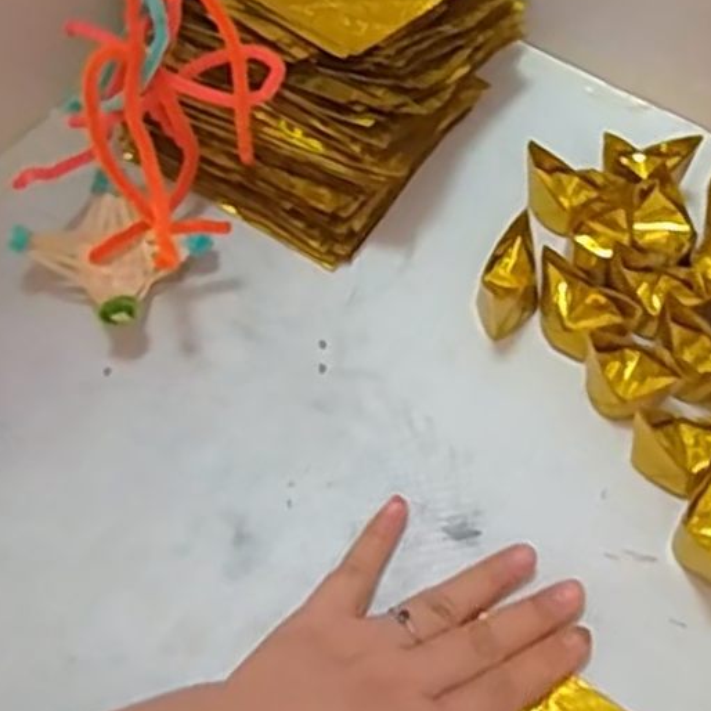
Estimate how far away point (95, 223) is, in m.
0.521
